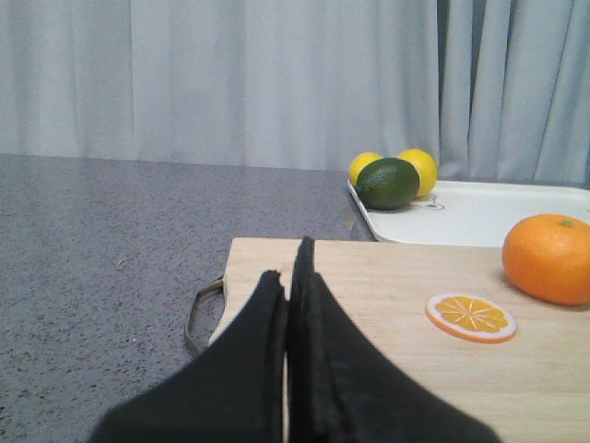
From where the picture was taken, the spot at (443, 174) is about 812 mm away.
Comparing the spot at (337, 337) and the spot at (143, 53), the smaller distance from the camera belongs to the spot at (337, 337).
Taking depth into account, the spot at (143, 53) and the spot at (272, 136) are 239 mm apart.
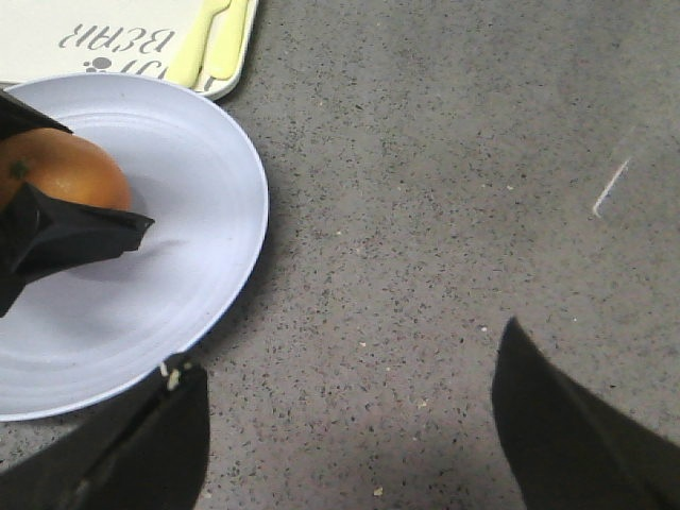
From where the picture was taken, the spot at (204, 445) is about 113 mm away.
Comparing the spot at (276, 54) and the spot at (17, 115), the smaller distance from the camera belongs to the spot at (17, 115).
Taking depth into account, the spot at (204, 445) and the spot at (460, 218) are 252 mm apart.
